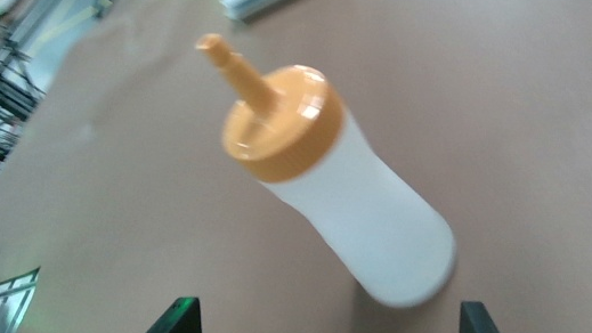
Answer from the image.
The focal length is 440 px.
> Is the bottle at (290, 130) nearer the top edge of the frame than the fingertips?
Yep.
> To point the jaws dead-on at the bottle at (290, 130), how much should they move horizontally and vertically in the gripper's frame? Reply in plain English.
Move 1.7 cm to the left and 6.6 cm up.
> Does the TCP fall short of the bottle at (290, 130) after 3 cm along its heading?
Nope.
